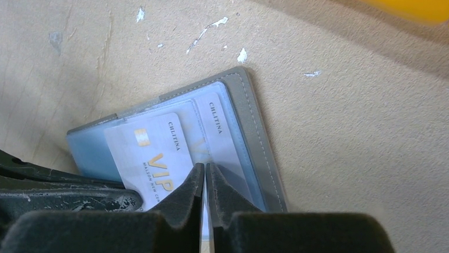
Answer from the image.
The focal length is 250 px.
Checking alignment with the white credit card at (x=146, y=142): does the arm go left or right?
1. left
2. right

1.

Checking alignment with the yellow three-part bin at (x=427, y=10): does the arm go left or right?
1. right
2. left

1.

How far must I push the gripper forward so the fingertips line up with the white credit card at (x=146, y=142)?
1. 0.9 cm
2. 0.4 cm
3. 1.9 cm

3.

